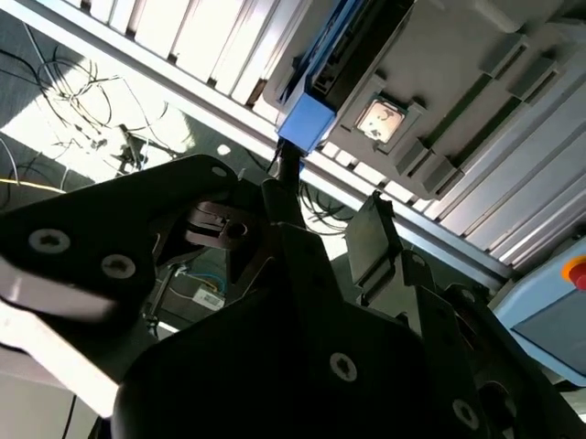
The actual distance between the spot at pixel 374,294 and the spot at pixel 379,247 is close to 17 millimeters.
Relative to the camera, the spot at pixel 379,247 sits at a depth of 129 millimeters.
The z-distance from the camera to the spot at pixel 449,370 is 78 millimeters.
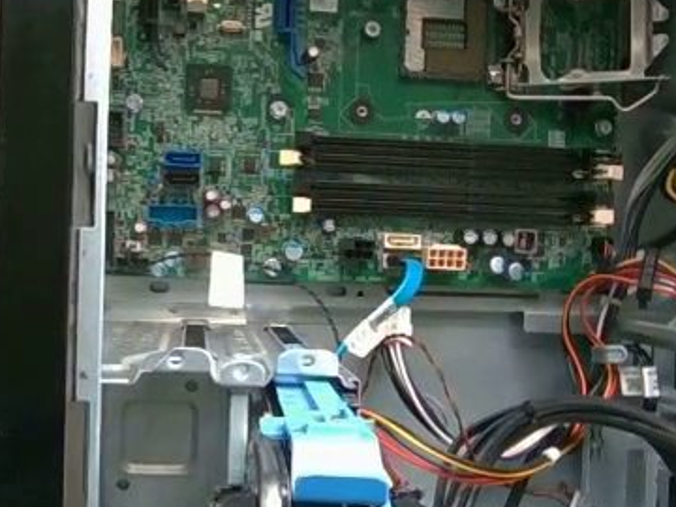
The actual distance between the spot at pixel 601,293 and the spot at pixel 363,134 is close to 140 millimeters.
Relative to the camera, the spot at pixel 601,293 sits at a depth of 375 millimeters.
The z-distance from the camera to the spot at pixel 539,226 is 375 millimeters.
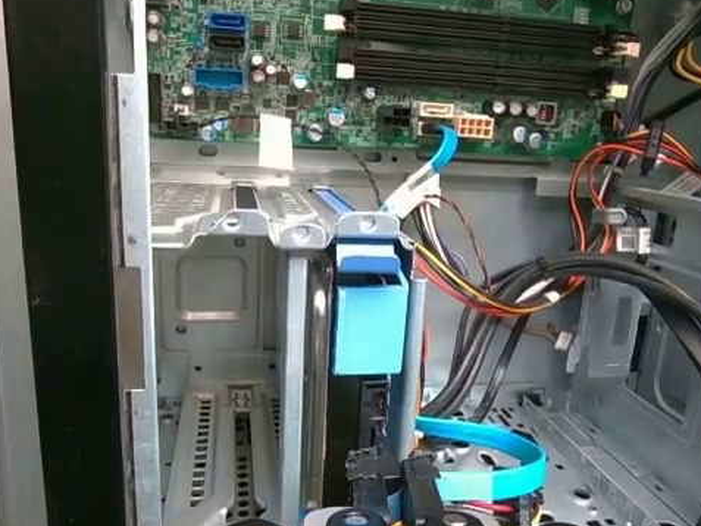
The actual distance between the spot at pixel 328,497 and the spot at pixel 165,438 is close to 132 millimeters.
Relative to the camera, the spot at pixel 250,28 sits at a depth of 275 millimeters.
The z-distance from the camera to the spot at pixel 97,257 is 133 millimeters.
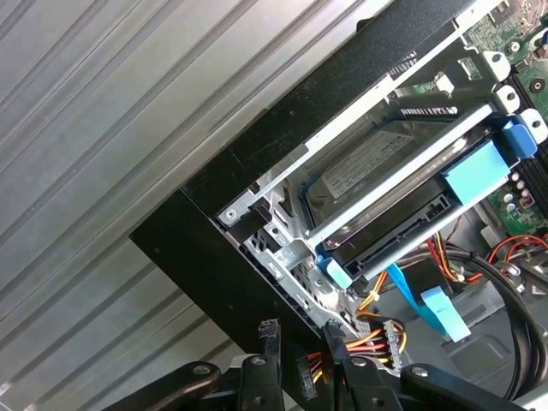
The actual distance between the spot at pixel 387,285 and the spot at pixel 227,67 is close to 258 millimeters.
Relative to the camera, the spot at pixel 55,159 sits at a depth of 325 millimeters.
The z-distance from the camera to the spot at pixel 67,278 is 360 millimeters.
